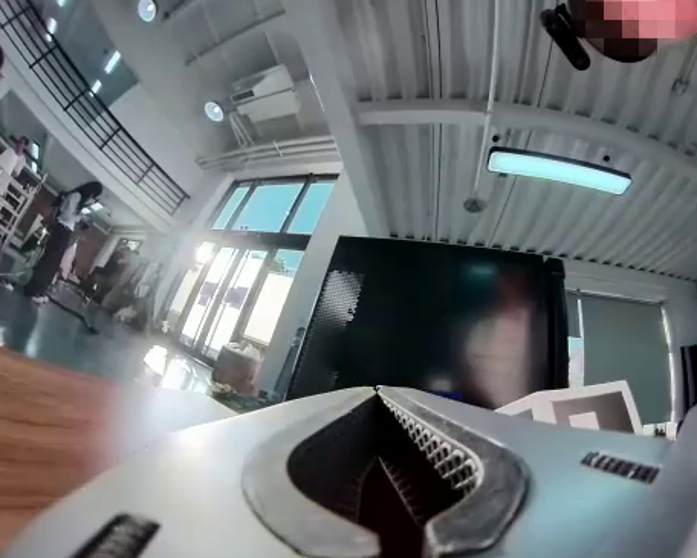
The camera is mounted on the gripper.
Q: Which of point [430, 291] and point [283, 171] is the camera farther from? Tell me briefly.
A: Point [283, 171] is the more distant one.
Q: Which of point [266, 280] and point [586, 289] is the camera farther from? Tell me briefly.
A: Point [266, 280] is the more distant one.
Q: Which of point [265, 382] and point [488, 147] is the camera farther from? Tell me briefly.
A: Point [265, 382] is the more distant one.
